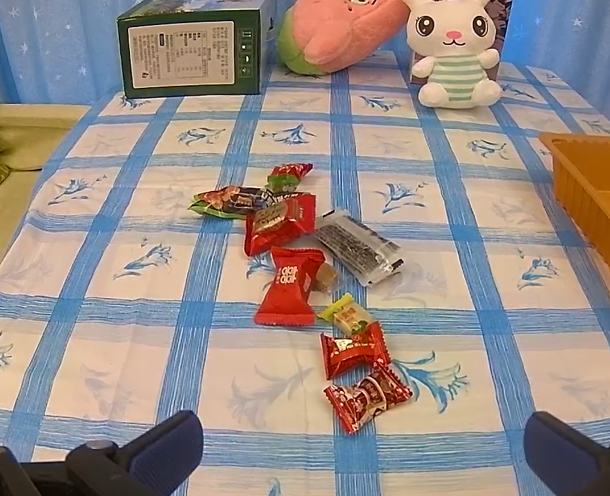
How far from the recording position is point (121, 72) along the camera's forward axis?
65.4 centimetres

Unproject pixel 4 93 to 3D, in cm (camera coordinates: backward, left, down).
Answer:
(-124.5, 92.0, -48.4)

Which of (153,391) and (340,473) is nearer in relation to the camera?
(340,473)

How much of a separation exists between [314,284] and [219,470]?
0.17 metres

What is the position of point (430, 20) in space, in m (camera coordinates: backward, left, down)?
(-0.607, -0.161, -0.313)

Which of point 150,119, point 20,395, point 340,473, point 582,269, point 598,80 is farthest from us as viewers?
point 598,80

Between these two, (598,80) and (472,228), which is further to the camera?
(598,80)

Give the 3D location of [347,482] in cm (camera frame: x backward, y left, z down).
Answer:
(-27.8, -2.4, 14.3)

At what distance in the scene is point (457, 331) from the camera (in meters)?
0.37

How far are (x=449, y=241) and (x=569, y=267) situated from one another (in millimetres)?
121

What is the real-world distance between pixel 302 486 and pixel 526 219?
0.36 metres

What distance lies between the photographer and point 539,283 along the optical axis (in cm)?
40.9

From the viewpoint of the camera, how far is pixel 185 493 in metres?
0.27

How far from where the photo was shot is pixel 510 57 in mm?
885

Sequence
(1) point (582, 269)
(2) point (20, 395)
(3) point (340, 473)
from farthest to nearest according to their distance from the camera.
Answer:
(1) point (582, 269) > (2) point (20, 395) > (3) point (340, 473)

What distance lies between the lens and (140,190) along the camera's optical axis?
50.6cm

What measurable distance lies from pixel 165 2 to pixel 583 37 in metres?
0.77

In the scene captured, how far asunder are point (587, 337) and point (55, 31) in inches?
53.20

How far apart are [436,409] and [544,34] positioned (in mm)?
849

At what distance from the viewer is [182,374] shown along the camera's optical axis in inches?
13.30

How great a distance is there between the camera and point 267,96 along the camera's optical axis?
0.68m

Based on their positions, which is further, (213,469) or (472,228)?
(472,228)

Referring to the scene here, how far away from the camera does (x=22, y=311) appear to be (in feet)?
1.24
